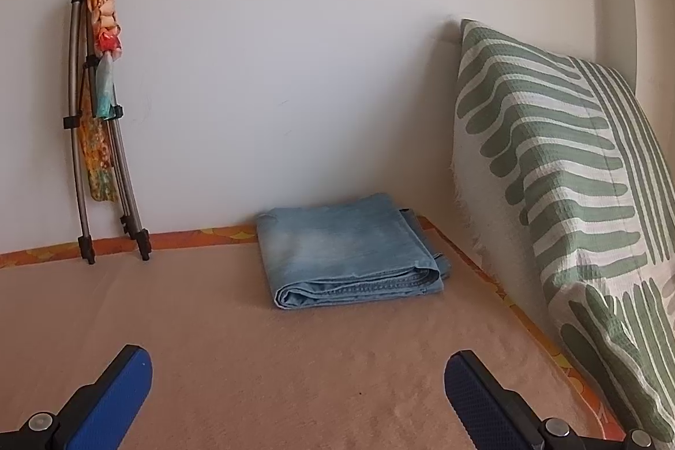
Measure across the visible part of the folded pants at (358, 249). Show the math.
Actual span ≈ 25.1 cm
Endpoints: (263, 263), (428, 240)
Span in pixels = √((428 − 263)² + (263 − 240)²) = 167 px
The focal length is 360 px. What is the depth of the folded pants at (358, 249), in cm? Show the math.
Depth = focal length × actual span ÷ span in pixels = 360 × 25.1 ÷ 167 = 54.1 cm
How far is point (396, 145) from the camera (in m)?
0.64
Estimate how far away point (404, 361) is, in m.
0.37
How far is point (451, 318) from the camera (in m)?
0.43
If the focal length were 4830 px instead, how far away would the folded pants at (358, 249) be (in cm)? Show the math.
Depth = focal length × actual span ÷ span in pixels = 4830 × 25.1 ÷ 167 = 725.9 cm
